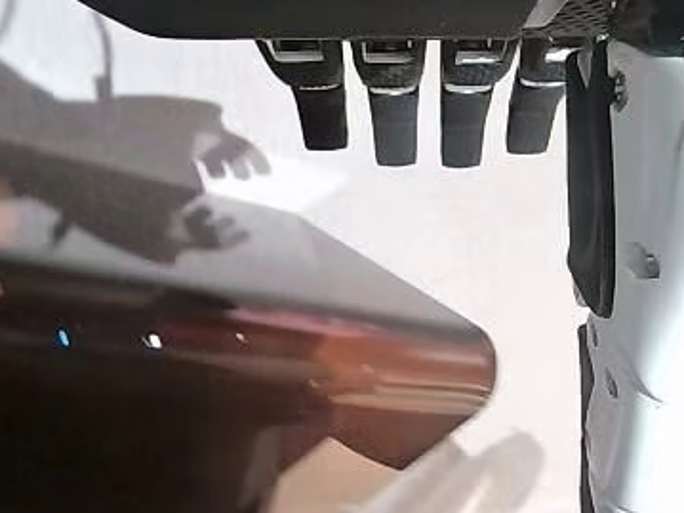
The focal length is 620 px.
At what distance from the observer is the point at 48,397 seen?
0.26m

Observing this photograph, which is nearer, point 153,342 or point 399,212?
point 153,342

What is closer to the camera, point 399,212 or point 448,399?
point 448,399

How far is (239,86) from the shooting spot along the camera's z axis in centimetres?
64.0

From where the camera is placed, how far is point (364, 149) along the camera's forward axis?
2.369ft

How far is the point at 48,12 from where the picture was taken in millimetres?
551

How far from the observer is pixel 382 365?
1.074ft

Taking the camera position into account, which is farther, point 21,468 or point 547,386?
point 547,386

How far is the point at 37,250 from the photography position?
27.0 cm

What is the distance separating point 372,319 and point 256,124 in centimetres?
37.7

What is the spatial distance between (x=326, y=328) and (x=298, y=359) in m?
0.02

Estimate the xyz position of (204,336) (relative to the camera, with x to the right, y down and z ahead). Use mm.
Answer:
(-57, 33, 279)

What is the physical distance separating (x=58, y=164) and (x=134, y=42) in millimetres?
128

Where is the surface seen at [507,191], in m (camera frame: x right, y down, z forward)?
(0.232, -0.089, 0.836)

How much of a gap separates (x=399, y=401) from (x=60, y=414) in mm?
159

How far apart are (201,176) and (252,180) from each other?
53 mm

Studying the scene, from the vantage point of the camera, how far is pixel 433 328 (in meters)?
0.36

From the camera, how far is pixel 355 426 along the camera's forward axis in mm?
339

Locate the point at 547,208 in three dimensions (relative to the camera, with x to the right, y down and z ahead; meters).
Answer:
(0.304, -0.069, 0.878)

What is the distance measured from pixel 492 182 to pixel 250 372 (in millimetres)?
604

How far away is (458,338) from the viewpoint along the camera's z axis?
36.4cm
